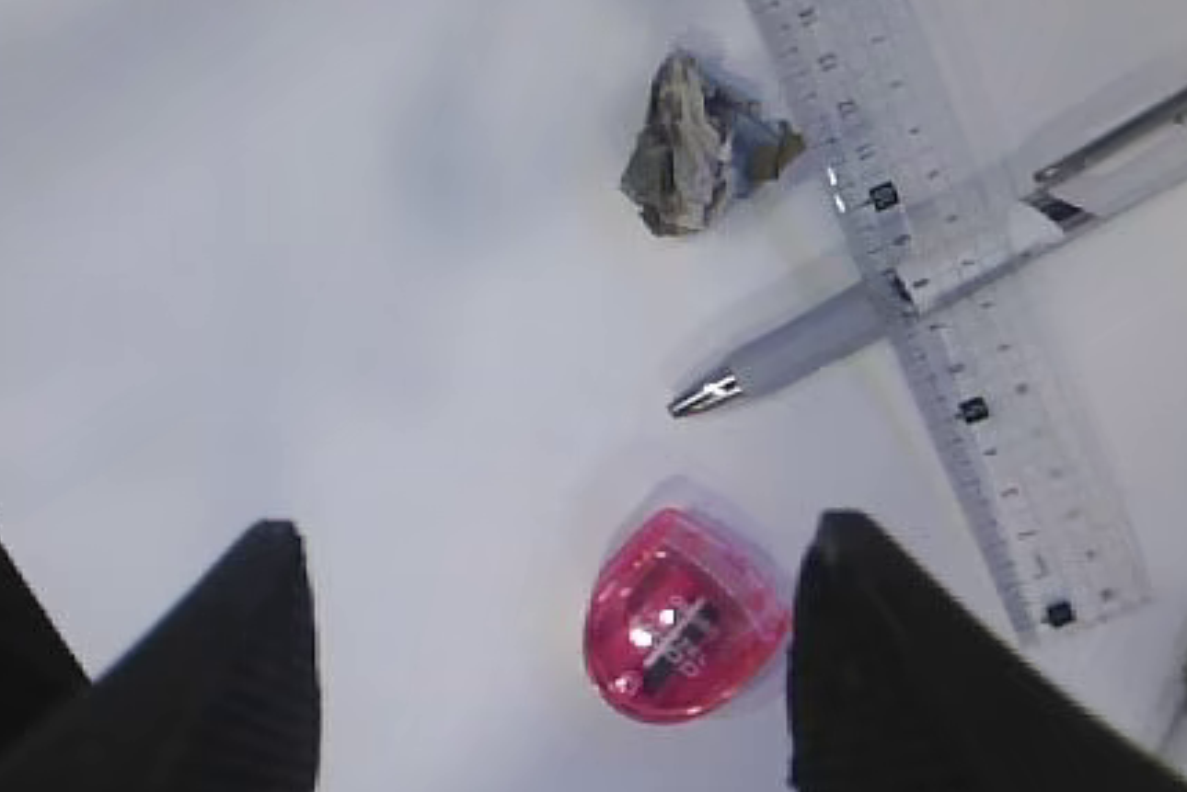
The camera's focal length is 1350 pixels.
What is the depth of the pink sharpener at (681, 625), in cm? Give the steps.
Actual size: about 4.0 cm
Edge pixels: (605, 566), (755, 683)
Size in pixels = sqrt((755 - 605)^2 + (683 - 566)^2) = 190 px
Depth = focal length * actual size / size in pixels = 1350 * 4.0 / 190 = 28.4 cm
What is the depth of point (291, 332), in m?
0.31
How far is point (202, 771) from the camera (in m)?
0.09
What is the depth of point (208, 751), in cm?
8.6
